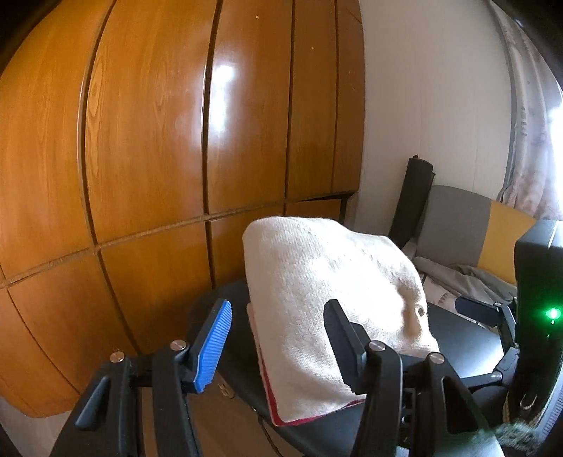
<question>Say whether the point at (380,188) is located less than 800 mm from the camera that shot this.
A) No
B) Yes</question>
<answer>A</answer>
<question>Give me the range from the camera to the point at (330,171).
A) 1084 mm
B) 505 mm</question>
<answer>A</answer>
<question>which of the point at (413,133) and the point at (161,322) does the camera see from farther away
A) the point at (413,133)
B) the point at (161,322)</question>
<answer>A</answer>
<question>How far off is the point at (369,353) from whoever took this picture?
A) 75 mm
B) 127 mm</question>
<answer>A</answer>
